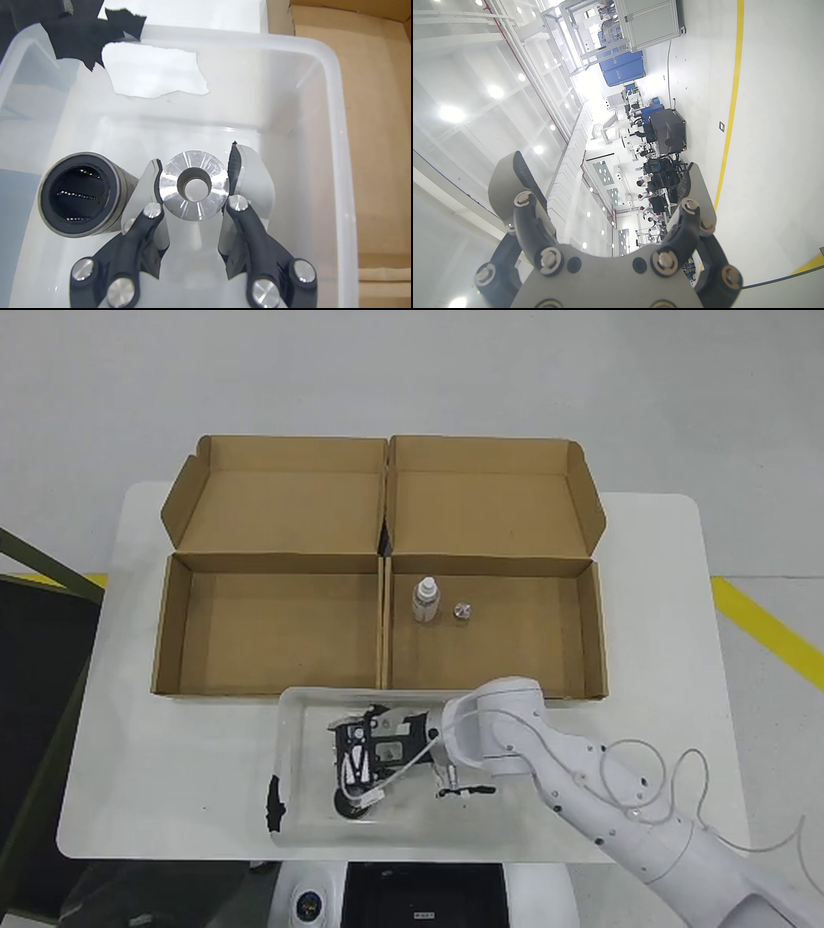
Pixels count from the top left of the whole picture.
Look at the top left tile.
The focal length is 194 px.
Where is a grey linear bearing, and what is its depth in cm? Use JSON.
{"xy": [120, 186], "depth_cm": 11.6}
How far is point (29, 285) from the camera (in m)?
0.16
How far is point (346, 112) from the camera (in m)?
0.20
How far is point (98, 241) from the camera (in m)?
0.17
